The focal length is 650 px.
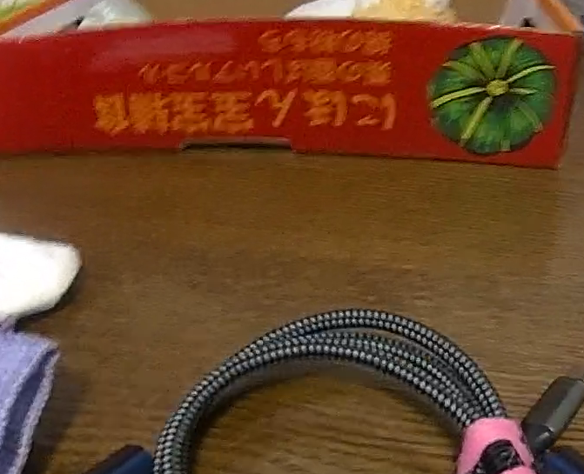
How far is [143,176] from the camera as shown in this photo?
1.038 feet

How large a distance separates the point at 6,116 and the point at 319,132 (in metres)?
0.18

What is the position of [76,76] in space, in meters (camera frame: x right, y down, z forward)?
(-0.113, -0.085, 0.318)

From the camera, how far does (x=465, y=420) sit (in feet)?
0.49

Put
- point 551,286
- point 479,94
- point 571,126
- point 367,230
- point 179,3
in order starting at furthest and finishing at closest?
point 179,3 → point 571,126 → point 479,94 → point 367,230 → point 551,286

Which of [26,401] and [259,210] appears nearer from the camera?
[26,401]

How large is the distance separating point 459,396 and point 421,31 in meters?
0.18

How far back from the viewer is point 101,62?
1.022 feet

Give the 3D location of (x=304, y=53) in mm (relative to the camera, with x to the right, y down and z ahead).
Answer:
(5, -85, 292)

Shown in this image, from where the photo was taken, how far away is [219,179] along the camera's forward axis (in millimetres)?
305

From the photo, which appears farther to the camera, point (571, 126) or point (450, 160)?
point (571, 126)

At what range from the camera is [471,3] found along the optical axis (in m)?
0.47

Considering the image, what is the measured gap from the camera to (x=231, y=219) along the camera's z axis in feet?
0.90

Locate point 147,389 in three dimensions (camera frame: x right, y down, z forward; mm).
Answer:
(-45, 46, 191)

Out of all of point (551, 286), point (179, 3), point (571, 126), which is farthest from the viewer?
point (179, 3)

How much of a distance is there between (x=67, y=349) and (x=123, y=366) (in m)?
0.02

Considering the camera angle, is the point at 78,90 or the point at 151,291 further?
the point at 78,90

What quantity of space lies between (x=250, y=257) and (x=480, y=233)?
9.3cm

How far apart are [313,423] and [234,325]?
5.2 cm

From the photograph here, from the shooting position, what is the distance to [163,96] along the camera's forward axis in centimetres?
31.6

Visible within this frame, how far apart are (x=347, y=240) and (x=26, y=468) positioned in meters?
0.15

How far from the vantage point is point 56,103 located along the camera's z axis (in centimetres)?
33.0

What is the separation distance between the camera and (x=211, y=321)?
217 millimetres
